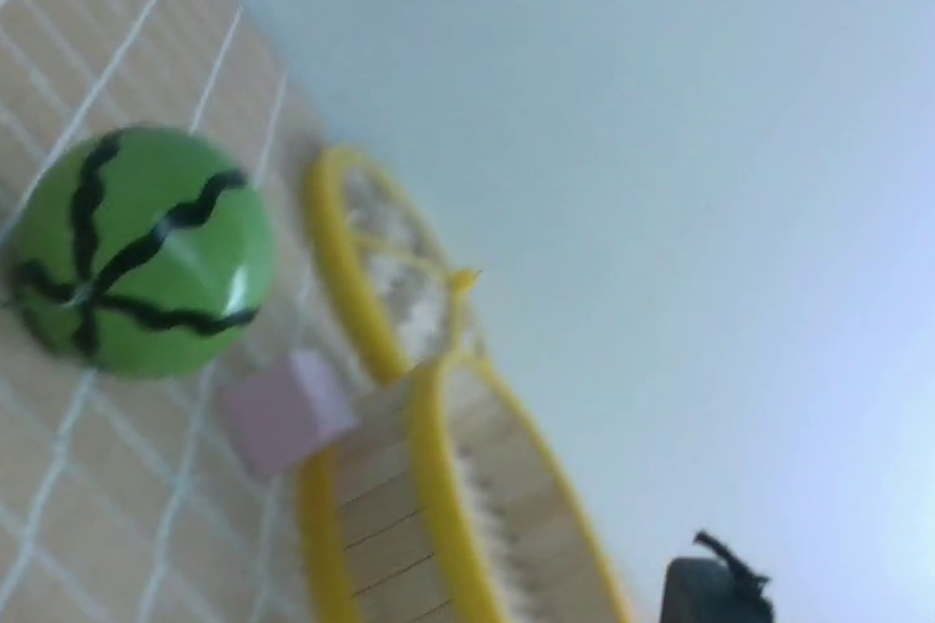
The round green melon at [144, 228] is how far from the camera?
The camera is 31.9cm from the round green melon at [144, 228].

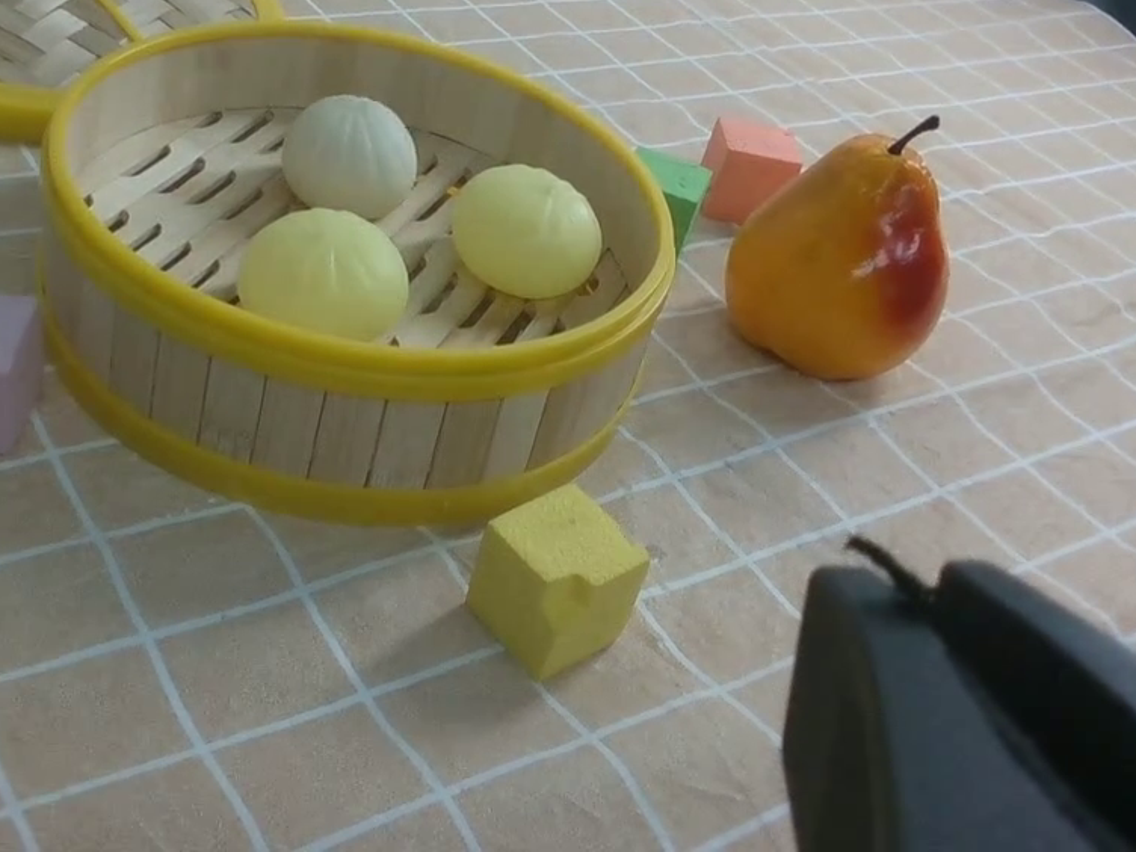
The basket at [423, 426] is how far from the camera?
The camera is 40.6cm from the basket at [423, 426].

